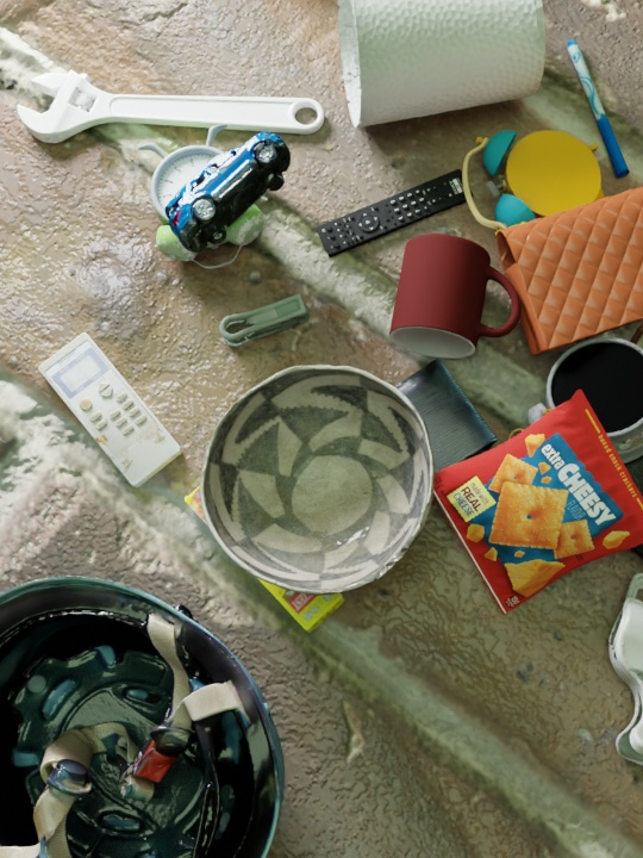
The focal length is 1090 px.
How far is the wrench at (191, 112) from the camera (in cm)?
98.4
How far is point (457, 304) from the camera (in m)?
0.872
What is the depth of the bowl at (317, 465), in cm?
84.9
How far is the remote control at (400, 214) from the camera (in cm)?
96.5
